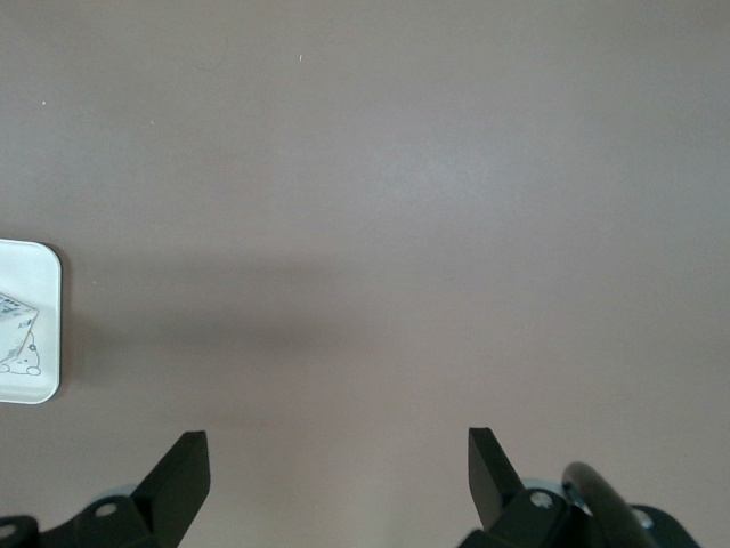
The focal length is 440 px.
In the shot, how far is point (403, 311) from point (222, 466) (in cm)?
33.9

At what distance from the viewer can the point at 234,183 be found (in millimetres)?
571

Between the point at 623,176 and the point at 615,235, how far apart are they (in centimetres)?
7.9

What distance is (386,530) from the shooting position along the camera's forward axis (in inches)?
25.40

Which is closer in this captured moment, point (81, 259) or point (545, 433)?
point (81, 259)

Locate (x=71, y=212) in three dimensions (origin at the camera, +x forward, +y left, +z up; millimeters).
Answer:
(571, 387, 82)

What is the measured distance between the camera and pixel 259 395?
0.611 meters

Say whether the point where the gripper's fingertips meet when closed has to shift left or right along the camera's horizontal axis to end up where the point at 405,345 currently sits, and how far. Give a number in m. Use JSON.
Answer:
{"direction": "right", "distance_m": 0.063}

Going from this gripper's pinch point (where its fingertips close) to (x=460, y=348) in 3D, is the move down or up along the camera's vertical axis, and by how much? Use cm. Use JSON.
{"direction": "down", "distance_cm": 4.1}

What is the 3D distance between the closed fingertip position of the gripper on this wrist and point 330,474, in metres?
0.519

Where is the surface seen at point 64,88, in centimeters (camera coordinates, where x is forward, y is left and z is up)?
(55.0, 38.1, 23.5)

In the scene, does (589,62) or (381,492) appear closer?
(589,62)

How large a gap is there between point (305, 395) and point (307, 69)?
1.413 ft

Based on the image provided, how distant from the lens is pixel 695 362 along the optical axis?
620 mm

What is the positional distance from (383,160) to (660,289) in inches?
16.54

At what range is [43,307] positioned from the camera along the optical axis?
58.0 centimetres

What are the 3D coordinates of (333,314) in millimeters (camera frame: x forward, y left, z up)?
(598, 46, -52)

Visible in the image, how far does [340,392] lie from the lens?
61.3 cm

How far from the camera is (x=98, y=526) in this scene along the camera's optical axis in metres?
0.097

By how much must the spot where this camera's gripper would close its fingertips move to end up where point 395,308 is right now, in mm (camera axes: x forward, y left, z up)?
(435, -48, 15)

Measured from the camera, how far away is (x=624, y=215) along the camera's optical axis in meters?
0.588

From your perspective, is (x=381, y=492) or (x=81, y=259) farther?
(x=381, y=492)

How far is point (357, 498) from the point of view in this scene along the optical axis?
63.6 cm

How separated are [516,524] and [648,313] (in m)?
0.624

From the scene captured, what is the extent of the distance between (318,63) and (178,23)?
18.0 centimetres
